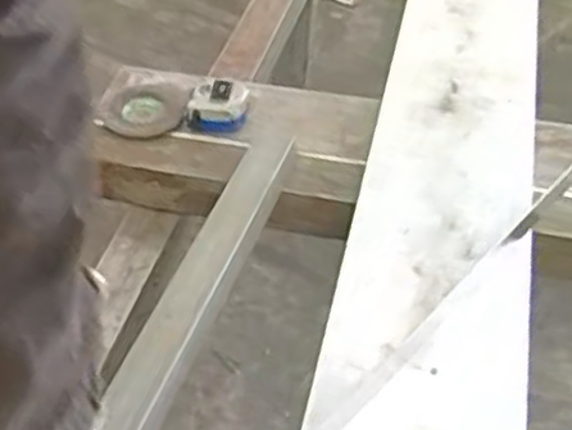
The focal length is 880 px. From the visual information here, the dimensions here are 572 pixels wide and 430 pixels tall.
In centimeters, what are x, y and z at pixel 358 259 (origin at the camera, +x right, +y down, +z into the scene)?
(5.9, 3.7, 75.1)

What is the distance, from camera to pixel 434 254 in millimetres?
783

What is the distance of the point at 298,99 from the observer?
1046mm

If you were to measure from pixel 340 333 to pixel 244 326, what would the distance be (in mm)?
885

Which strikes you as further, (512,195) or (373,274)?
(512,195)

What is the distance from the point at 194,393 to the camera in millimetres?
1465

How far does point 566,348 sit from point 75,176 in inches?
55.12

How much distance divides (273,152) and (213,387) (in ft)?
2.120

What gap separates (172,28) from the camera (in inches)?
95.67

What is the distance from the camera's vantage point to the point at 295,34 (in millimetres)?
1543

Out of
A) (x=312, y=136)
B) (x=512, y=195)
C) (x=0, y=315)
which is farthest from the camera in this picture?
(x=312, y=136)

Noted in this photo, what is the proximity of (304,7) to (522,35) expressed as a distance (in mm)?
545

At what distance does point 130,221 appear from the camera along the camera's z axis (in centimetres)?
99.4

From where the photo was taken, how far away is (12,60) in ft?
1.152

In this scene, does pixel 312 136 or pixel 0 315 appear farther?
pixel 312 136

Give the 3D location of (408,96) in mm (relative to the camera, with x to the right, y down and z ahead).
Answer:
(131, -129, 982)

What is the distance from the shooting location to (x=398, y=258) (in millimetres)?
771

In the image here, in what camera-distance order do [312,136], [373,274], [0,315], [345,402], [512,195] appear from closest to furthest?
[0,315] < [345,402] < [373,274] < [512,195] < [312,136]

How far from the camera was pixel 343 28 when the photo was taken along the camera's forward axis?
8.165 feet

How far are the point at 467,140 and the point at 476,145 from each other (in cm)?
1.8

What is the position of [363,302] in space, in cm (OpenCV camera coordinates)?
(6.0, 6.9, 72.3)

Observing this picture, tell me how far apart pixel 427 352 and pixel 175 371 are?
0.664ft
